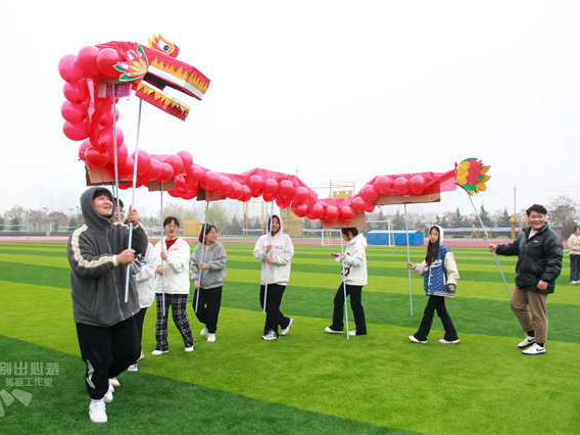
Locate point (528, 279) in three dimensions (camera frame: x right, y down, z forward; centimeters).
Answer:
(311, 81, 537)

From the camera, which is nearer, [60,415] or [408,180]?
[60,415]

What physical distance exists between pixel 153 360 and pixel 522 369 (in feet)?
14.3

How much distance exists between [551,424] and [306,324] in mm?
4037

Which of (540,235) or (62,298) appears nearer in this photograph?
(540,235)

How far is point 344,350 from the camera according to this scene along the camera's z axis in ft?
17.8

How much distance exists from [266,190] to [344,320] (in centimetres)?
291

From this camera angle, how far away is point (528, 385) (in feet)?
14.0

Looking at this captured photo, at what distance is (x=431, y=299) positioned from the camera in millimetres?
5832

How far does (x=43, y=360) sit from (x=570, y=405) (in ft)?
18.3

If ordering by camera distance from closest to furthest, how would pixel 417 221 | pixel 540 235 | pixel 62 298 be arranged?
pixel 540 235
pixel 62 298
pixel 417 221

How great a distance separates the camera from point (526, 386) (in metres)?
4.23

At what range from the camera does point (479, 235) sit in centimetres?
5106

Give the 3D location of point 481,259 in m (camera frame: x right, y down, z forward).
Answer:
(9.43, 2.09, 20.24)

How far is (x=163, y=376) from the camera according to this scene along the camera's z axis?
14.4ft

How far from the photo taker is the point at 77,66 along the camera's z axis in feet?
12.2

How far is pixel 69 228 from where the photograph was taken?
58246 millimetres

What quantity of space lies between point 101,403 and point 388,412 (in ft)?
8.05

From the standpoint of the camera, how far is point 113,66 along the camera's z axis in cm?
358

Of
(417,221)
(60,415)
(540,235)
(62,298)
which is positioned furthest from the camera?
(417,221)

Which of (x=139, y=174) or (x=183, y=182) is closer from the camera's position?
(x=139, y=174)

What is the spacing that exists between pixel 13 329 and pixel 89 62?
478cm

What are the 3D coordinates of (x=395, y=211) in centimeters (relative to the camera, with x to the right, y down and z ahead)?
(1864, -98, 7211)
